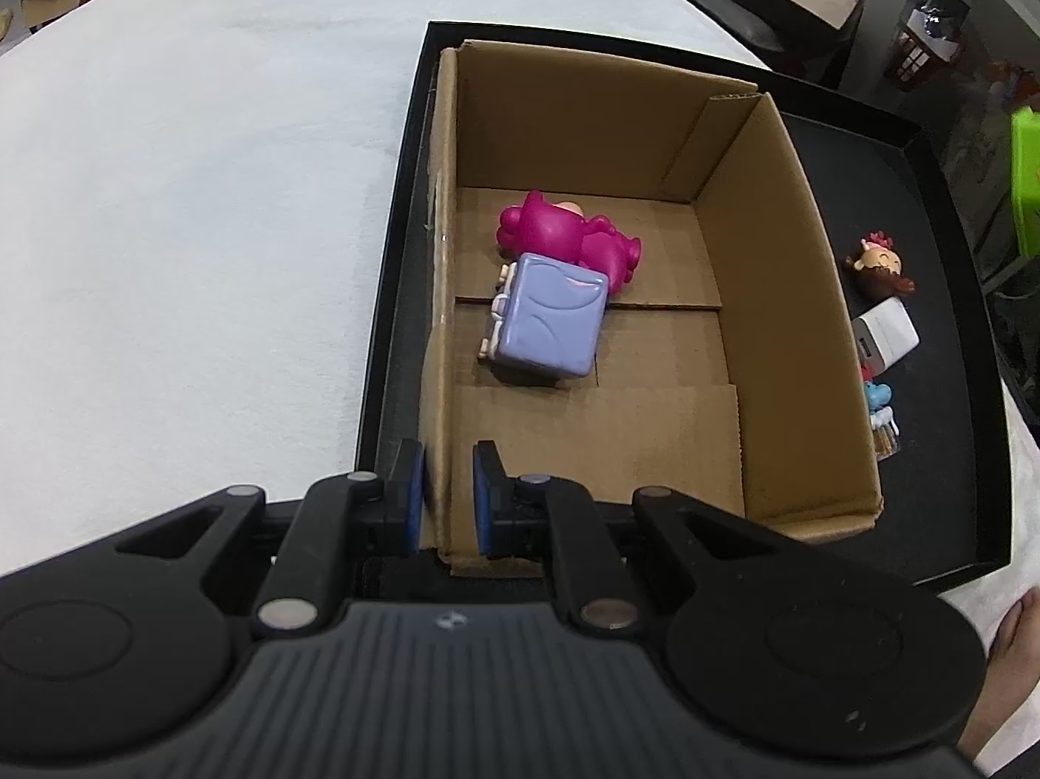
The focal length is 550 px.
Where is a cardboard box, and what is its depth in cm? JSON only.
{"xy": [720, 390], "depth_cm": 24.2}
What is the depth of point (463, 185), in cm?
28.7
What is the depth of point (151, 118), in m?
0.335
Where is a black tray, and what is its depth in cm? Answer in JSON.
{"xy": [871, 154], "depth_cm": 33.3}
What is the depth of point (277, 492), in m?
0.231
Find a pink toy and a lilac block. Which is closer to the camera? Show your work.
Pink toy: pixel (539, 227), depth ≈ 24.1 cm
Lilac block: pixel (548, 307), depth ≈ 21.6 cm
Comparison: 21.6 < 24.1
Answer: lilac block
